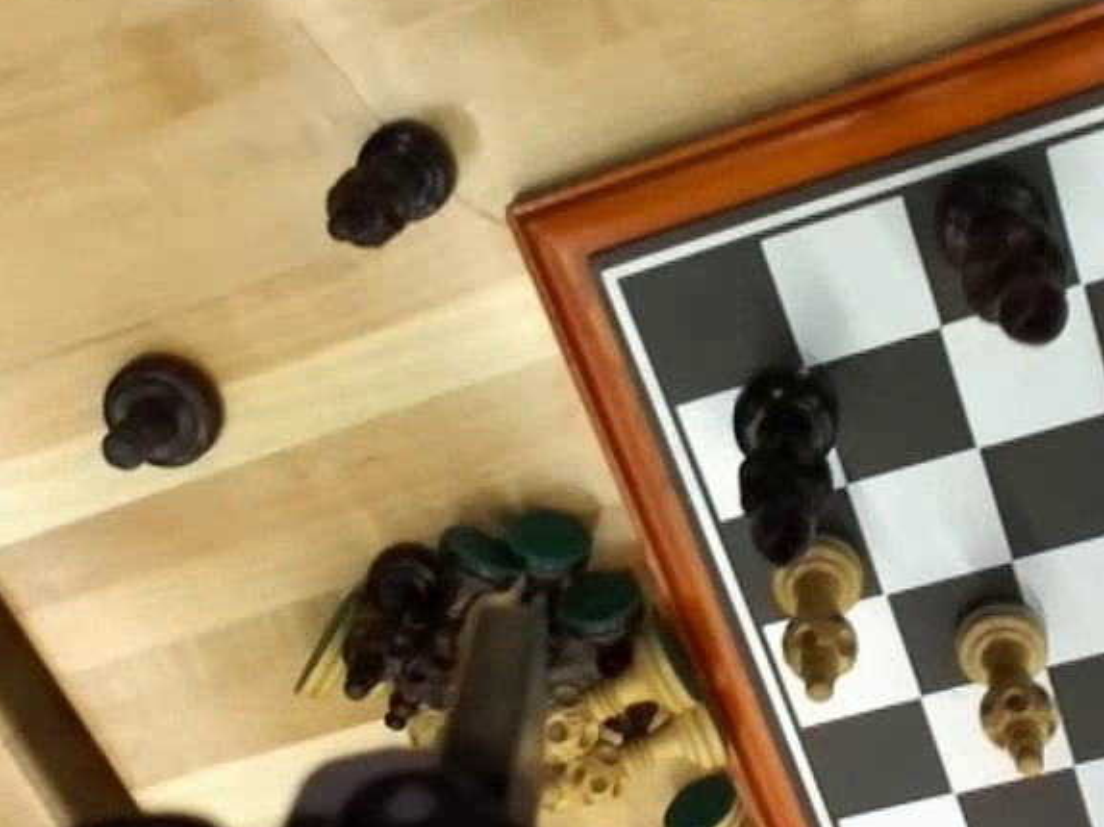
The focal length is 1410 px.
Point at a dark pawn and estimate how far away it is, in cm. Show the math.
Location: (1004, 256)
Endpoints: (961, 275), (1053, 237)
Size in the image = √((1053 − 961)² + (275 − 237)²) = 100 px
Physical size ≈ 2.3 cm
Distance = focal length × physical size / size in the image = 1410 × 2.3 / 100 = 32.4 cm
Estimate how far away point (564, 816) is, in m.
0.505
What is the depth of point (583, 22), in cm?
38.7
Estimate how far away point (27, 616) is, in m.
0.491
